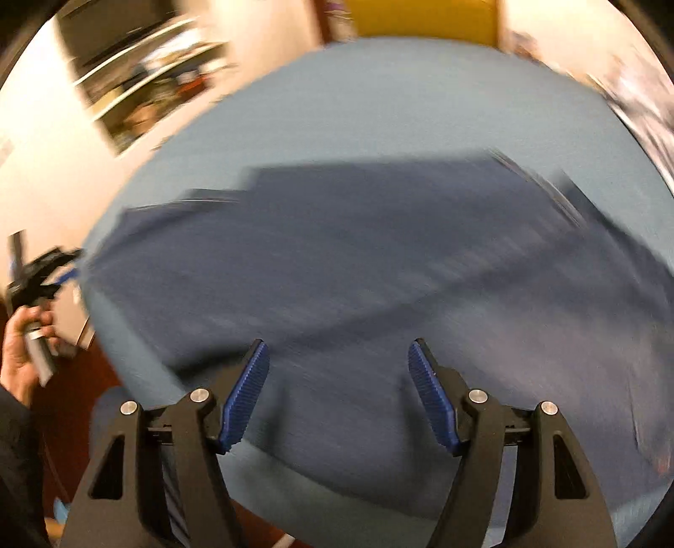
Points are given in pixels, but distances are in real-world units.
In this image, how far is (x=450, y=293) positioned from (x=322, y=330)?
87 mm

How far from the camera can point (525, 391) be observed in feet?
0.387

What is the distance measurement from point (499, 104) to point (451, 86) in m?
0.114

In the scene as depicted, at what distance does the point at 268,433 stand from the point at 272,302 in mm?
93

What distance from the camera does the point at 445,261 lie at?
174 mm

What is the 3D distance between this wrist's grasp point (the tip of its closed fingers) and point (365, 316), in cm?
4.0

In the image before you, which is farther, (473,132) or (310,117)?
(310,117)

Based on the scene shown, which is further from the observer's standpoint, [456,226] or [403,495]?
[456,226]

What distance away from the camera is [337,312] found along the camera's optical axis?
0.169m

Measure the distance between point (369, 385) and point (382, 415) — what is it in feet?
0.064

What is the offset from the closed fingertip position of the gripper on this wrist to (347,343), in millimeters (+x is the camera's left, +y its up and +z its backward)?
(-3, -4, -28)

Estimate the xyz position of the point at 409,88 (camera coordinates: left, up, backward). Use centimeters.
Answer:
(-13.7, 37.4, -40.0)

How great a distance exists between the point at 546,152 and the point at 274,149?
0.404 metres

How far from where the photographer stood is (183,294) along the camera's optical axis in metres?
0.207

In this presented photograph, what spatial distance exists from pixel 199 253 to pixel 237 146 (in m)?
0.250

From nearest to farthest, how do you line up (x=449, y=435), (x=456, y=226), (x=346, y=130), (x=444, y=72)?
(x=449, y=435), (x=456, y=226), (x=346, y=130), (x=444, y=72)

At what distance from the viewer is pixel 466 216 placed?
0.190 m

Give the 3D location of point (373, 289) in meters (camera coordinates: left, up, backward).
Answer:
(-0.022, -0.008, -0.173)

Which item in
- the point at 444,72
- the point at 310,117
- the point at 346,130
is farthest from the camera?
the point at 444,72

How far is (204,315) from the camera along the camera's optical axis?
19.0 centimetres

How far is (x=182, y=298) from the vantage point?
0.671 feet

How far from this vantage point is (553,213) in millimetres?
170

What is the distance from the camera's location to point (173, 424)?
56 mm

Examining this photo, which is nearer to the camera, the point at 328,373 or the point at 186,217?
the point at 328,373

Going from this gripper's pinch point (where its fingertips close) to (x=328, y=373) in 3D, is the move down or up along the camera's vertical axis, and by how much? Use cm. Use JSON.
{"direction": "down", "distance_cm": 2.1}

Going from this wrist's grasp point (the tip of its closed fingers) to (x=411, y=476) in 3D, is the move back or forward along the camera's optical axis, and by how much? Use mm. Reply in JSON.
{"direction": "back", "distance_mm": 20}

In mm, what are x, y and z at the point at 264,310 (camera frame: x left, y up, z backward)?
(55, -24, -181)
